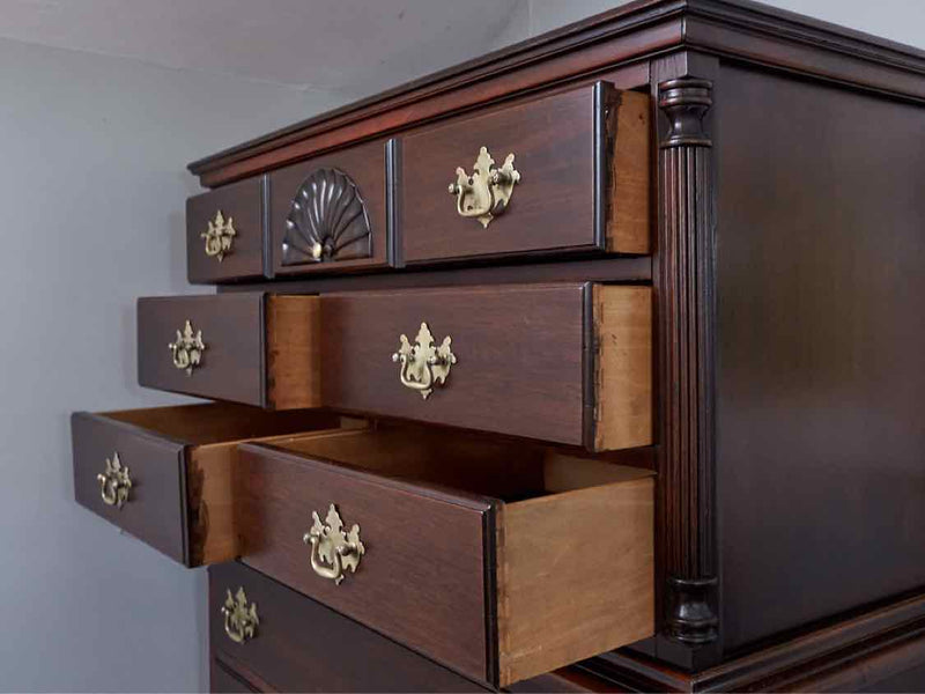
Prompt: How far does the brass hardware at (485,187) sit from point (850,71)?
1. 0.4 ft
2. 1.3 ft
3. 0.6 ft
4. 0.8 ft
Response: 2

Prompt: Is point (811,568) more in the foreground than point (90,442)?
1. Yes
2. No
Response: 1

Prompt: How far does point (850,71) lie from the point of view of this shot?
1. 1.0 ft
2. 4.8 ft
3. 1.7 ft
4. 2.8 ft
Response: 2

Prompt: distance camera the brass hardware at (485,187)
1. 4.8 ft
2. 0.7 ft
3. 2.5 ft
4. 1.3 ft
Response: 1

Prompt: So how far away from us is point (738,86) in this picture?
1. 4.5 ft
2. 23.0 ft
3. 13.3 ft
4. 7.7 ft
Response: 1

